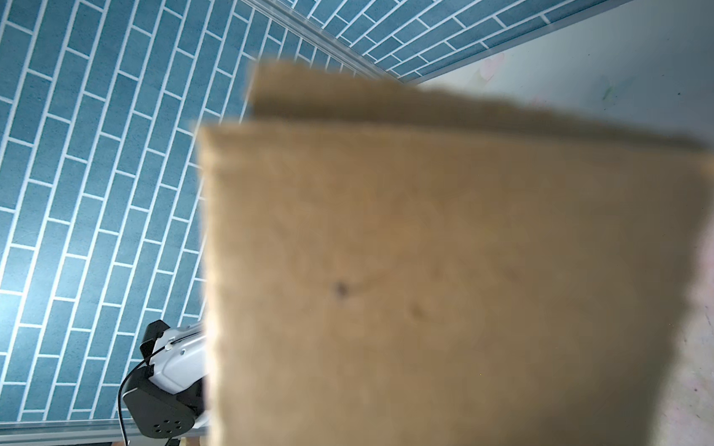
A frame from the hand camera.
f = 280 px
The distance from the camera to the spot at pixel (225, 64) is 67.6 centimetres.
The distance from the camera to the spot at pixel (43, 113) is 55.0 centimetres.
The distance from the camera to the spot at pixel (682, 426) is 24.7 centimetres.
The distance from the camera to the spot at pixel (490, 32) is 55.2 centimetres.
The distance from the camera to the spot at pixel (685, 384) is 25.1 centimetres.
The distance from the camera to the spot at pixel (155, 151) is 64.1 centimetres.
